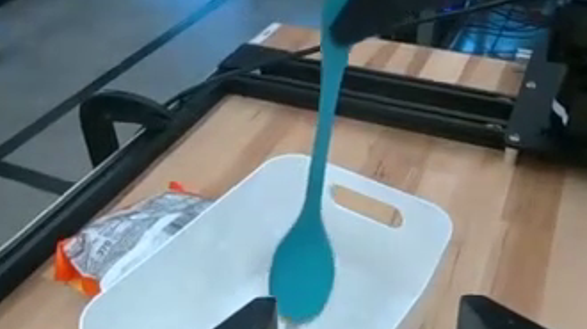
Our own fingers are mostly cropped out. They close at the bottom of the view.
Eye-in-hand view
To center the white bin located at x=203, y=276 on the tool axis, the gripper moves 0.091 m to the left and 0.108 m down.
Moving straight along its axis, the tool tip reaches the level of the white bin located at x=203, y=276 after 0.249 m.
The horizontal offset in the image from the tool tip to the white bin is 0.091 m to the left.
